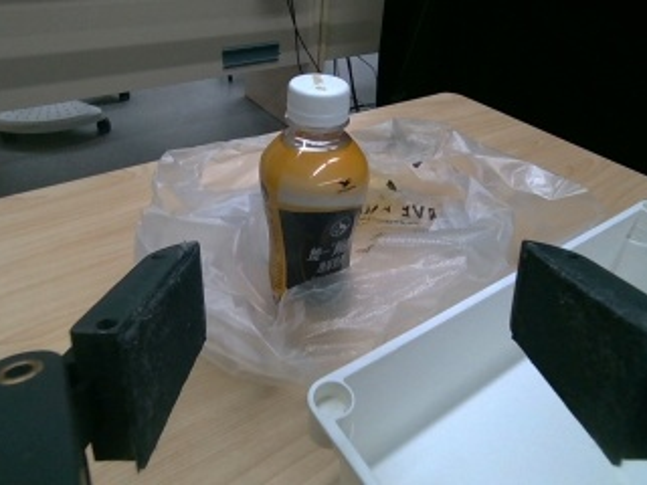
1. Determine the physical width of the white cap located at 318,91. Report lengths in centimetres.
2.8
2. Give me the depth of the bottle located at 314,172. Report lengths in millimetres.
213
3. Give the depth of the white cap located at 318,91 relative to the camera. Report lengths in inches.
7.9
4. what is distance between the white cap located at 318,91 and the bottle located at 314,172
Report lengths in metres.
0.037
